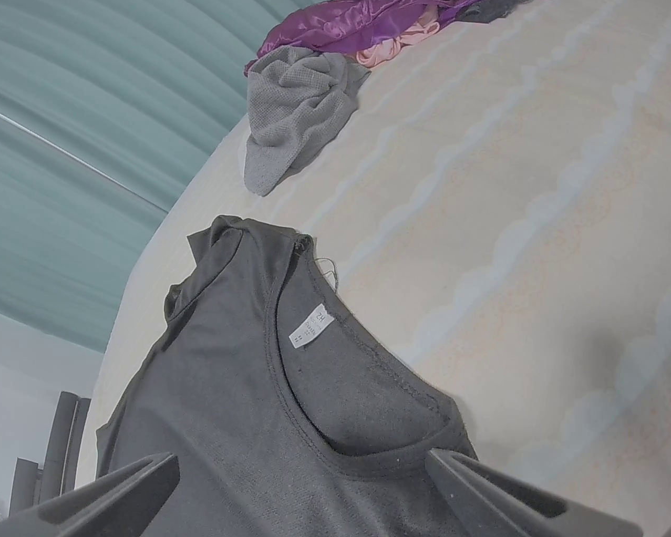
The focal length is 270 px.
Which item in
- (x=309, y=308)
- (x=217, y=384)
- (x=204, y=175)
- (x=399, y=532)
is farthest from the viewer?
(x=204, y=175)

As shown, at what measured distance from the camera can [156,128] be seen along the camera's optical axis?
1215 mm

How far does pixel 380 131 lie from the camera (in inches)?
10.19

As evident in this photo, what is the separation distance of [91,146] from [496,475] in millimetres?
1858

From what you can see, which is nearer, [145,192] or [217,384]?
[217,384]

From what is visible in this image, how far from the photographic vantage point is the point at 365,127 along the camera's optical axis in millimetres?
281

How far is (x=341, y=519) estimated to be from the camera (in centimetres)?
9.4

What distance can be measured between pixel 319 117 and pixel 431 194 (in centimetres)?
19.3

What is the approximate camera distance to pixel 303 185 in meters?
0.298

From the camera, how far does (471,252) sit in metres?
0.140

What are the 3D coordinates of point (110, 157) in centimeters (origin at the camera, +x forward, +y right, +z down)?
(118.2, -120.1, -67.8)

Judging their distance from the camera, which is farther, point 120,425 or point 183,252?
point 183,252

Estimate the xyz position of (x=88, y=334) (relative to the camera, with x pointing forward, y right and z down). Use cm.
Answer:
(172.4, -213.2, 48.2)

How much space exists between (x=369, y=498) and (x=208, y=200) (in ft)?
2.127

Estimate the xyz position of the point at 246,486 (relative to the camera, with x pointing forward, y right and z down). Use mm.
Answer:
(132, -54, 138)

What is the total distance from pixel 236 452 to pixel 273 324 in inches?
3.87

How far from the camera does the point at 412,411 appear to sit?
0.368 ft

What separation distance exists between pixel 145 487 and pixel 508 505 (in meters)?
0.101

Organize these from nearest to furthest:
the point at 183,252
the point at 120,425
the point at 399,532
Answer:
the point at 399,532
the point at 120,425
the point at 183,252

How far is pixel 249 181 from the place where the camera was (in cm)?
38.3

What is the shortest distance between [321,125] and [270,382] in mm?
278

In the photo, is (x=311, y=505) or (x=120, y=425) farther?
(x=120, y=425)

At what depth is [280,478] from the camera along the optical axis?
125 mm
